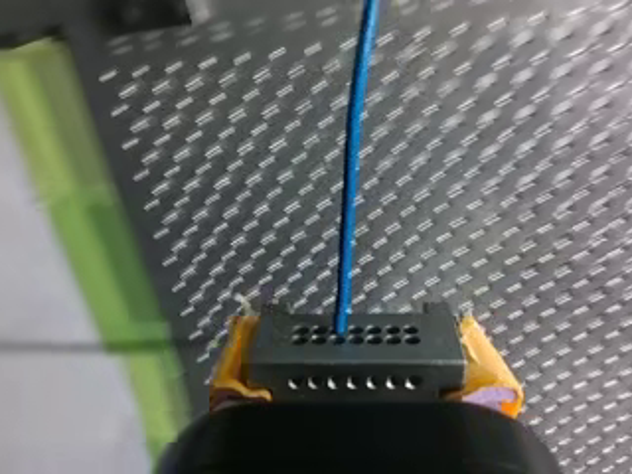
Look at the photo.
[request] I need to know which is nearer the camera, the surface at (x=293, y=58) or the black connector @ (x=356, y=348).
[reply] the black connector @ (x=356, y=348)
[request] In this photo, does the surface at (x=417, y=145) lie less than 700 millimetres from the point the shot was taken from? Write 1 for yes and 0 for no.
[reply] 1
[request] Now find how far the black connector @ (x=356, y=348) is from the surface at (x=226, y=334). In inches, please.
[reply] 12.5 inches
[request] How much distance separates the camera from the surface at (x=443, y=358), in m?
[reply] 0.109 metres
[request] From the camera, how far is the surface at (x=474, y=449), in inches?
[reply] 3.0 inches
